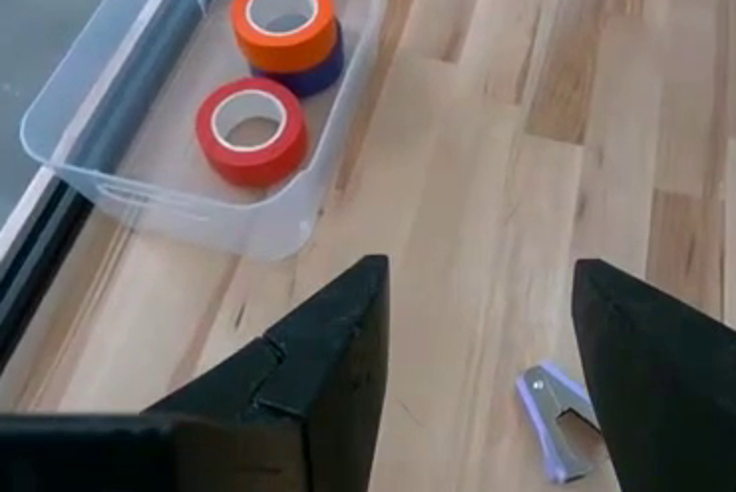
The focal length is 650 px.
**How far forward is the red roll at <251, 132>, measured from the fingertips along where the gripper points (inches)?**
About 11.3 inches

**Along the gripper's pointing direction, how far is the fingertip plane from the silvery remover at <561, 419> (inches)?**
About 6.4 inches

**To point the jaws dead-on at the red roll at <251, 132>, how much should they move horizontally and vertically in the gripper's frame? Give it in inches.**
Left by 4.8 inches and down by 1.9 inches

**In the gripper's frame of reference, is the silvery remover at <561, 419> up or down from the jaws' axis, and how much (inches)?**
Down by 6.3 inches

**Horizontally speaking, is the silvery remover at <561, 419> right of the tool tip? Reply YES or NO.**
YES

